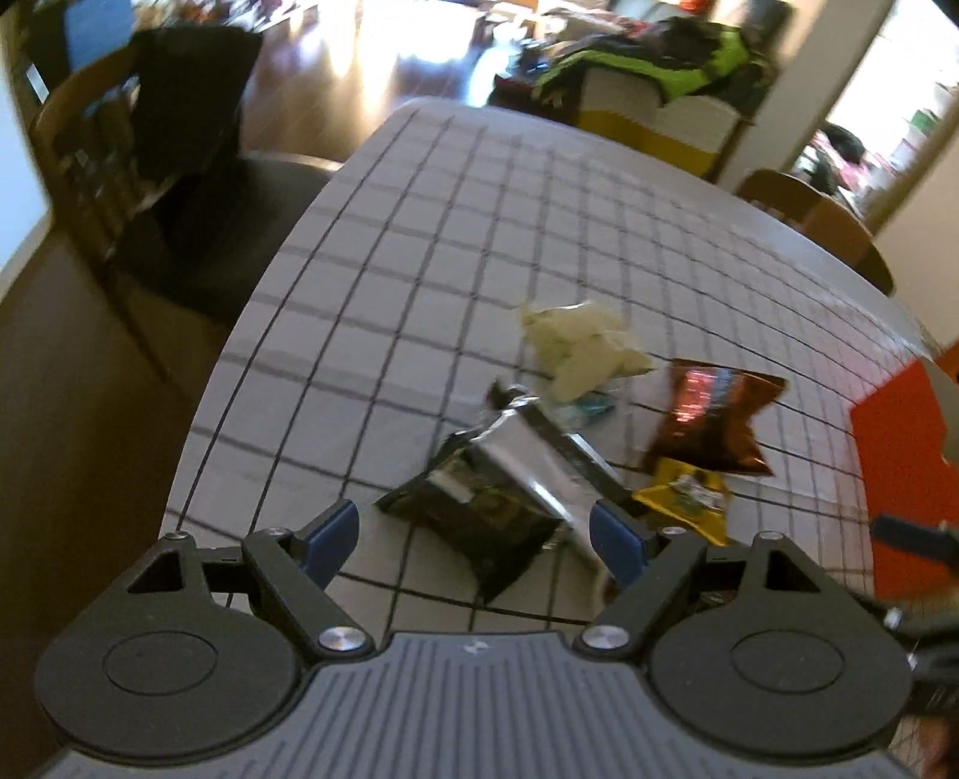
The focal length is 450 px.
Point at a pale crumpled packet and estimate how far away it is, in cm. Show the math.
Position in the image: (576, 348)
Endpoints: (569, 305), (602, 387)
Size in pixels = √((602 - 569)² + (387 - 305)²) = 88 px
Real size ≈ 5.1 cm
Distance = focal length · real size / size in pixels = 450 · 5.1 / 88 = 26.1 cm
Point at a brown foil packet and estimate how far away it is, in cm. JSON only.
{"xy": [714, 420], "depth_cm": 23.5}
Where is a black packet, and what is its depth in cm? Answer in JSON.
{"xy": [474, 516], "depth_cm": 19.8}
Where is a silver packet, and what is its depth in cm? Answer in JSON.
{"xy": [540, 462], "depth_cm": 22.7}
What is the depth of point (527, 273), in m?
0.323
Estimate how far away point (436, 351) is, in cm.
27.1
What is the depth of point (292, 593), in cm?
6.9
